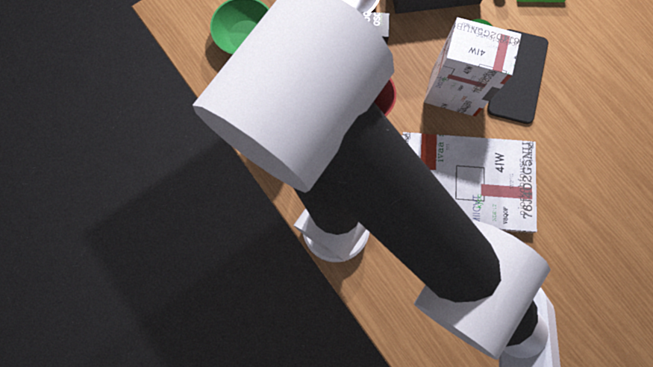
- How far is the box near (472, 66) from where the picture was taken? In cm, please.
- 63.6 cm from the camera.
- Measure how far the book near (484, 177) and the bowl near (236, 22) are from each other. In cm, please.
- They're about 48.6 cm apart.
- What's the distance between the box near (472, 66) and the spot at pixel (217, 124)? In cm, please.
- Roughly 47.7 cm.
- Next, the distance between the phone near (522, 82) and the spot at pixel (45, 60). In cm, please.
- Straight line: 138.8 cm.
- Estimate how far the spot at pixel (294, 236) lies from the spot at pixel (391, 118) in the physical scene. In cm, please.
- It's about 66.1 cm.
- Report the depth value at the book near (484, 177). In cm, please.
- 74.4 cm.
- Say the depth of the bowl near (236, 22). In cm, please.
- Looks like 81.4 cm.
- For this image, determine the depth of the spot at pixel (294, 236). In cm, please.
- Depth: 135.9 cm.
